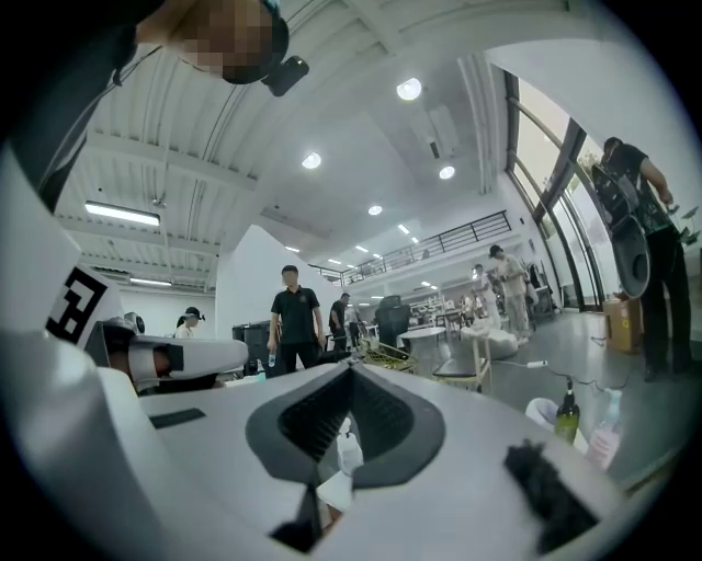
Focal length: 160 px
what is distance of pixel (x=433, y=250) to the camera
approx. 5915 mm

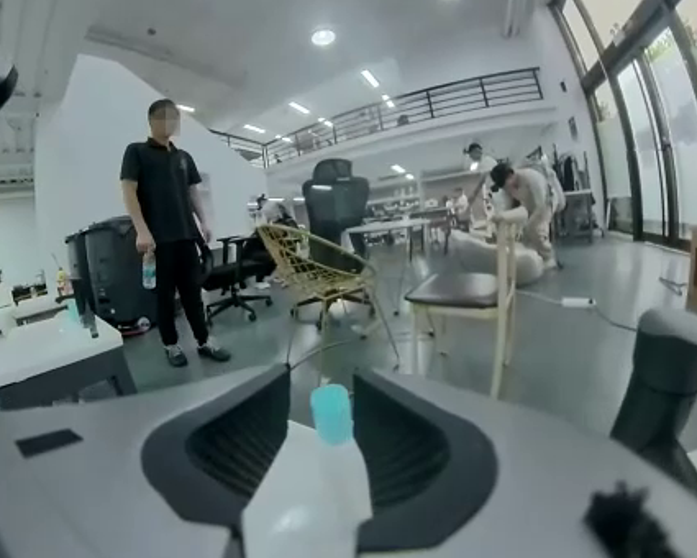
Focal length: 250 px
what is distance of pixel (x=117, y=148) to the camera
approx. 2042 mm

